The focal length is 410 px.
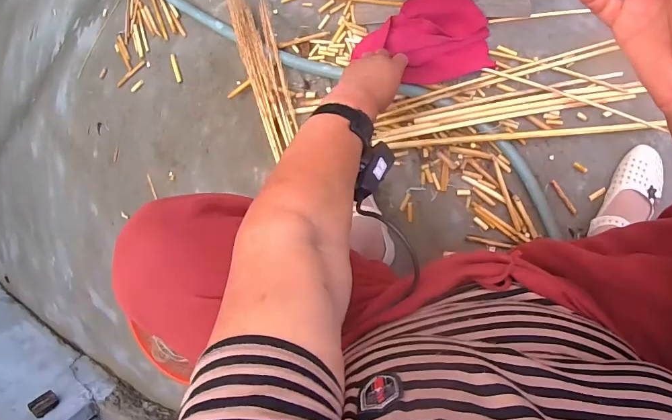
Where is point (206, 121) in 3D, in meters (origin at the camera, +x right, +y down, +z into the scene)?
(-0.268, -0.173, 0.798)

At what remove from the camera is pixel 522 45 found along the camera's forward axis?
565mm

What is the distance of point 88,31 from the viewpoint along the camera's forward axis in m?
0.89

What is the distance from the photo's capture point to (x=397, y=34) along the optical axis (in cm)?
59.8

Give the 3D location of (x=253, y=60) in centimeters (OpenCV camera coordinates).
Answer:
(-15.5, -26.0, 69.3)

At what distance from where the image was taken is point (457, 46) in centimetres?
58.5

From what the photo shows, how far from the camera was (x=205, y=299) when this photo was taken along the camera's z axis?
328 mm

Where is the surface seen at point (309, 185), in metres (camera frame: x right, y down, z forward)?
(-0.021, -0.019, 0.323)

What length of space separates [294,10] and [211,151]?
317 millimetres

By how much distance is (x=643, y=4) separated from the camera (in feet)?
0.53

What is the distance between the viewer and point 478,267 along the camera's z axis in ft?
1.18

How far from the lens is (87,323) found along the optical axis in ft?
3.85

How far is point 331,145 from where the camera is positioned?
0.37 m
